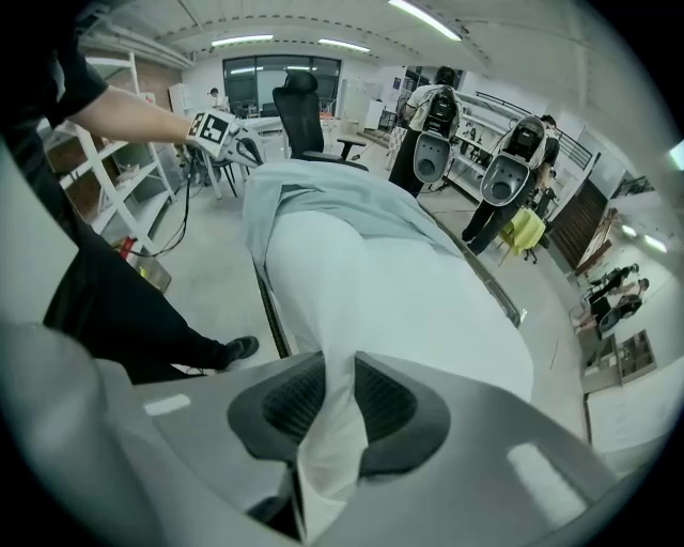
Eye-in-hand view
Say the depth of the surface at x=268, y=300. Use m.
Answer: The surface at x=268, y=300 sits about 0.293 meters away.
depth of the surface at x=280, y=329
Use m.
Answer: Looks like 0.274 meters.
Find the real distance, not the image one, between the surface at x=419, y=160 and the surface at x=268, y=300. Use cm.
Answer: Roughly 160.8 centimeters.
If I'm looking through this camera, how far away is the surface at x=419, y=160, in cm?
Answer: 117.6 centimeters, roughly.
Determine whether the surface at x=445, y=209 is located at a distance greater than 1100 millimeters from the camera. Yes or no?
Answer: Yes
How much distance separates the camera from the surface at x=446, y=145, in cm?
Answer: Maybe 102.4 centimeters.
